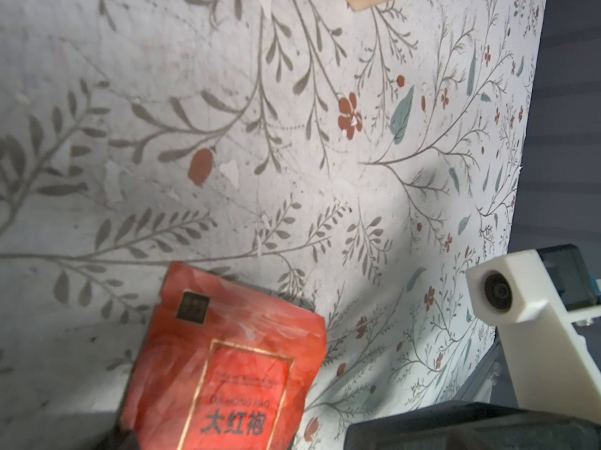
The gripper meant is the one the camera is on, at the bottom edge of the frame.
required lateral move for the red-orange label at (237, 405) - left
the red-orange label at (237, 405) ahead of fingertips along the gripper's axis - 2.3 cm
